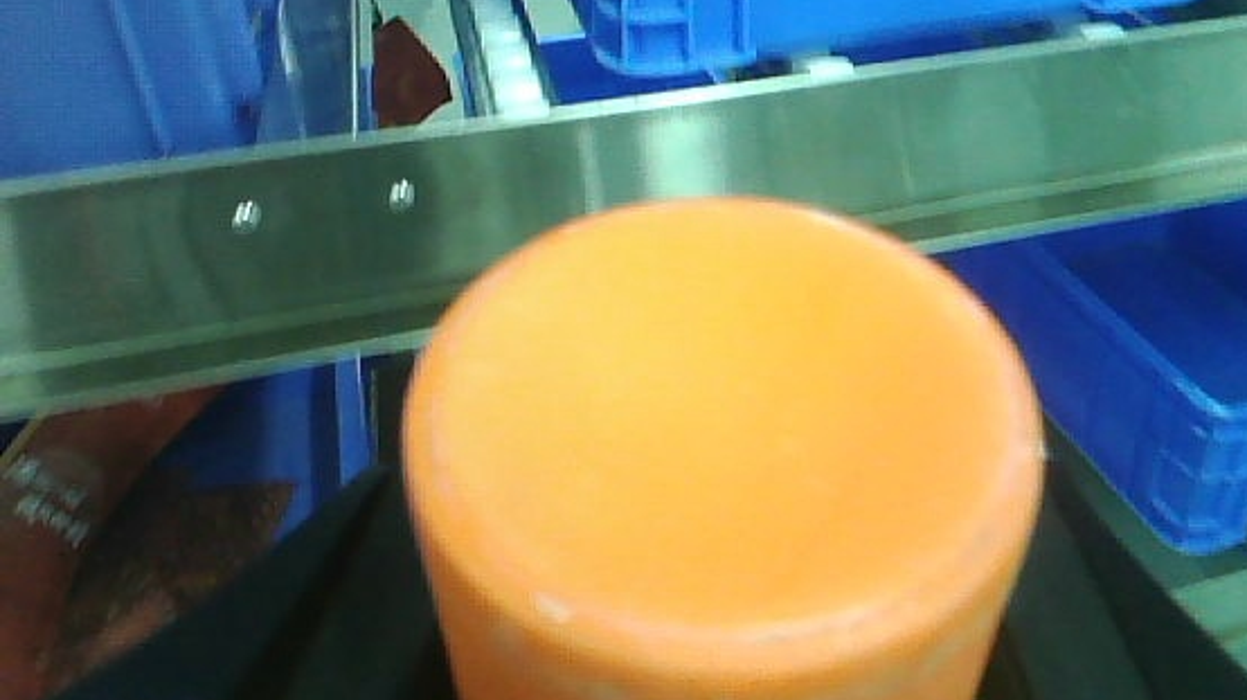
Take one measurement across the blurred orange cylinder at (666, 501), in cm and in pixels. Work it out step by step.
Actual span ~ 4.3 cm
Edge pixels: (410, 501), (1041, 501)
Span in the image = 1041 - 410 = 631 px
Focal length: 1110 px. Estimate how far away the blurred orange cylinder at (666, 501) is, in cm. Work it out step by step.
Depth = focal length * actual span / span in the image = 1110 * 4.3 / 631 = 7.6 cm
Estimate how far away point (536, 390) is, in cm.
8.1
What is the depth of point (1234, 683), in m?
0.075
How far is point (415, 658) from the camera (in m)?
0.085
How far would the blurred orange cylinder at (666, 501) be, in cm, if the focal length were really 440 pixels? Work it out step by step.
Depth = focal length * actual span / span in the image = 440 * 4.3 / 631 = 3.0 cm
